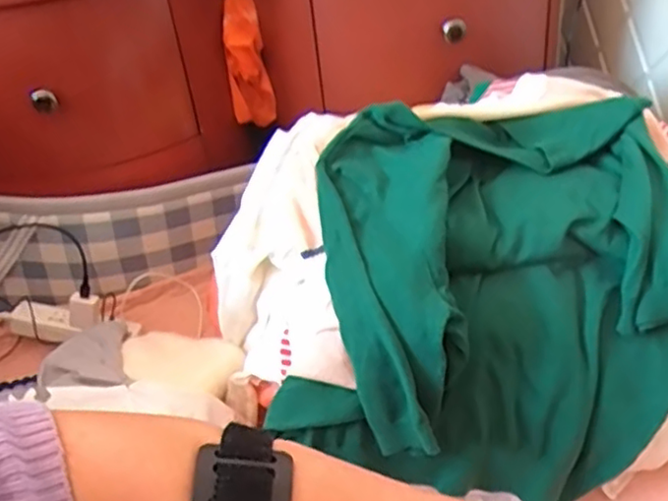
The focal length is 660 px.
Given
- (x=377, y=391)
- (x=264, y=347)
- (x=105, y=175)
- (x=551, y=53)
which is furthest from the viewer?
(x=551, y=53)

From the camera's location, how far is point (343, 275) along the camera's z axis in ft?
2.027

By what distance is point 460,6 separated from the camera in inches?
41.84

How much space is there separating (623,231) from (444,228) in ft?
0.563

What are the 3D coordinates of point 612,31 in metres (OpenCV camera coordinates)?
(0.513, -0.404, 1.238)

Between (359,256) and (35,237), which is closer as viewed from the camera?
(359,256)

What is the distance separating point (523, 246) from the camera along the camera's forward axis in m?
0.639

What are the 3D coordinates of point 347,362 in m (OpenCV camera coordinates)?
(0.013, 0.104, 0.613)

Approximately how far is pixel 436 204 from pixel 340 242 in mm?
97

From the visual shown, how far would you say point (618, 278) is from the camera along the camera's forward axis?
63.6 cm

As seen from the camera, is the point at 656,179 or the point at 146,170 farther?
the point at 146,170

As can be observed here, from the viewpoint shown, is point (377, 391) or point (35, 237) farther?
point (35, 237)

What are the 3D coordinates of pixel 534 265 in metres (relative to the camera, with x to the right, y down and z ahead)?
(0.195, 0.015, 0.646)

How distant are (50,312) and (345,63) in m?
0.618

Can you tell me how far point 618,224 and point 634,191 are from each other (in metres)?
0.037

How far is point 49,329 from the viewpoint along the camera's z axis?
40.18 inches

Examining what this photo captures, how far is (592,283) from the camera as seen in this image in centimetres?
64.1

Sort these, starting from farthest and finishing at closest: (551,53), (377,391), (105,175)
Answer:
(551,53) → (105,175) → (377,391)

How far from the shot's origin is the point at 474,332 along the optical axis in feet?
2.057

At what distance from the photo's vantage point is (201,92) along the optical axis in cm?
114.2

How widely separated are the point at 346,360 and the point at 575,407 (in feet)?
0.746

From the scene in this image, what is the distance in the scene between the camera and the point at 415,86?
1.154 meters

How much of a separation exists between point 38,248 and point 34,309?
96 millimetres
